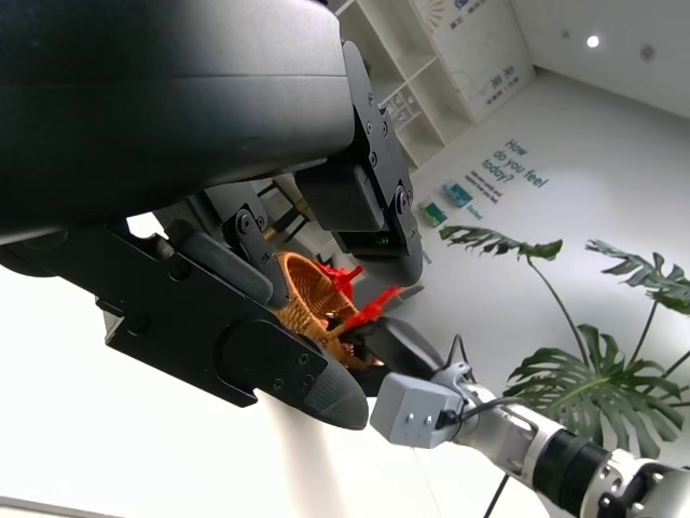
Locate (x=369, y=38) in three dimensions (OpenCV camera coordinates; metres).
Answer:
(0.163, -1.959, 3.770)

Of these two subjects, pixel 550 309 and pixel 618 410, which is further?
pixel 550 309

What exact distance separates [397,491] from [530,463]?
8.94 inches

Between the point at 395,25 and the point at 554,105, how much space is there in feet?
5.094

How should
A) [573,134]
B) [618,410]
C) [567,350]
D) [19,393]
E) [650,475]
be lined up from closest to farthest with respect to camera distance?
1. [19,393]
2. [650,475]
3. [618,410]
4. [567,350]
5. [573,134]

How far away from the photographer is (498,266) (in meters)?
3.208

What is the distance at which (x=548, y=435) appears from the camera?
37.3 cm

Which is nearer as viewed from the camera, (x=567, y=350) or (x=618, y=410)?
(x=618, y=410)

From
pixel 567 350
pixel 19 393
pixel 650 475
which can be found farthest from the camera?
pixel 567 350

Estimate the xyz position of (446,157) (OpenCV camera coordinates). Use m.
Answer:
(0.925, -0.985, 4.119)

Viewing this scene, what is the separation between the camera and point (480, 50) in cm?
375.7

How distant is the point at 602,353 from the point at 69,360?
180.7 cm

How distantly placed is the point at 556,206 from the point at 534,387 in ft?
6.553

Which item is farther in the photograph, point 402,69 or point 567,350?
point 402,69

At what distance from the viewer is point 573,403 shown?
147.7 centimetres

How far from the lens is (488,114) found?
410.4 centimetres

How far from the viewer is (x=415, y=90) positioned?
4.035 metres

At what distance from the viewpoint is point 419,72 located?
12.881 ft

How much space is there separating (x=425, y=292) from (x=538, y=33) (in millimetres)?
2391

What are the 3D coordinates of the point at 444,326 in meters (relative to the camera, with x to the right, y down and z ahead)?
(0.703, 0.505, 3.203)

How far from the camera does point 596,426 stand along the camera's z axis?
4.625 ft

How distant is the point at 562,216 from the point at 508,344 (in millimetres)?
1041

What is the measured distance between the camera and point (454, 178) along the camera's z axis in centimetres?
392.0
